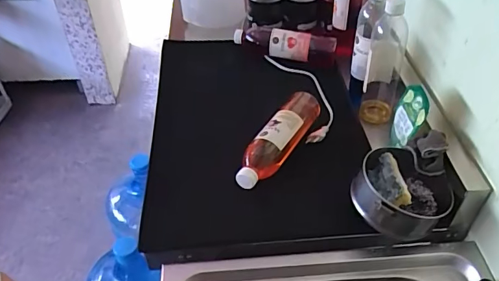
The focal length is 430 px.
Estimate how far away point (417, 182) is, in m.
0.636
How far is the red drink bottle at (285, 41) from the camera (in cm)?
99.5
